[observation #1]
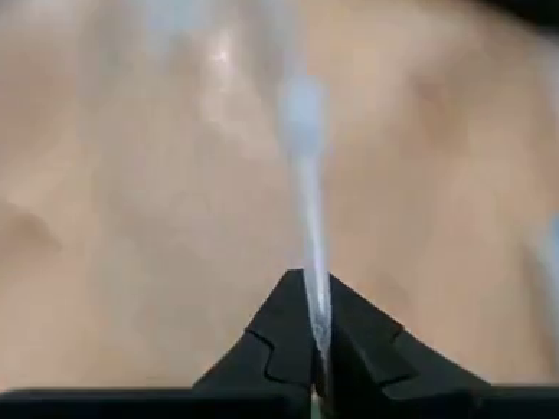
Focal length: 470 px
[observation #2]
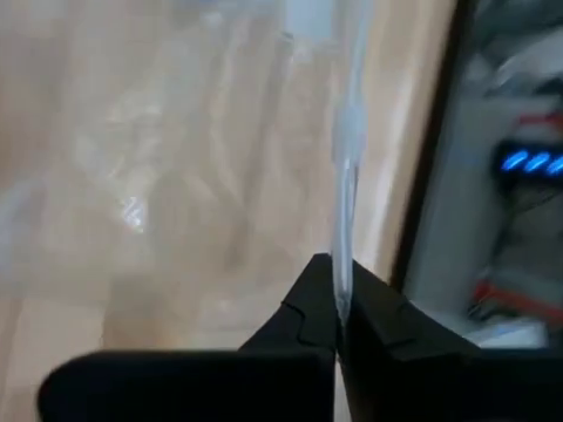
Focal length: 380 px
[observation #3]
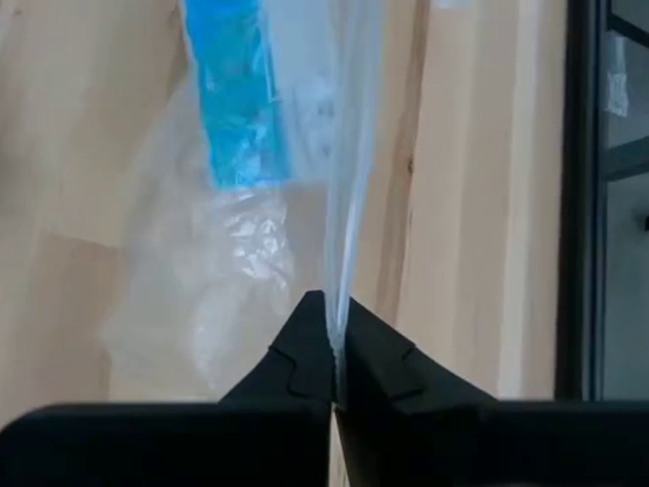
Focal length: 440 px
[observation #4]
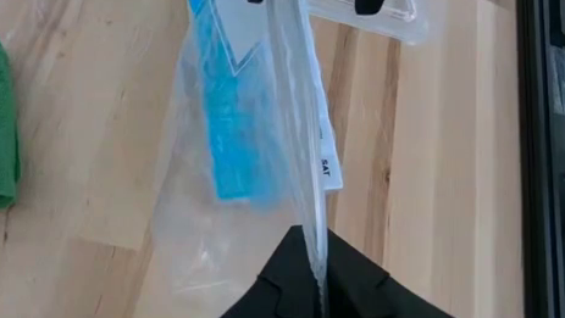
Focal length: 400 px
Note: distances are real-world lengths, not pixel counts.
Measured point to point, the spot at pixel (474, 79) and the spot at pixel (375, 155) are 150 mm apart.
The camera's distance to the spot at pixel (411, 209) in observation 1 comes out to 296 mm.
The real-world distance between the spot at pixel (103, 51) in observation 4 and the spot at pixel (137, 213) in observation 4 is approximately 119 mm.
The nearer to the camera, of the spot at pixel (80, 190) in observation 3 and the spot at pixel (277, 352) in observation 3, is the spot at pixel (277, 352) in observation 3.
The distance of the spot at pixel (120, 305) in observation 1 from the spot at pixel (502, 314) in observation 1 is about 210 mm.
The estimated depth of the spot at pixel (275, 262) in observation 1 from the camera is 252 mm.
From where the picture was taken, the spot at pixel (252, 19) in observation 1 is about 353 mm away.
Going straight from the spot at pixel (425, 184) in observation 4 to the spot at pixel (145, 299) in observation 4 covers 239 mm.
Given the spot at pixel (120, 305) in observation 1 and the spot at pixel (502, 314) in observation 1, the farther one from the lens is the spot at pixel (502, 314) in observation 1.
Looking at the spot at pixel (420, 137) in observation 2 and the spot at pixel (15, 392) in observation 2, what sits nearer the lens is the spot at pixel (15, 392) in observation 2.
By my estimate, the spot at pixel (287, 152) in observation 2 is 269 mm from the camera.
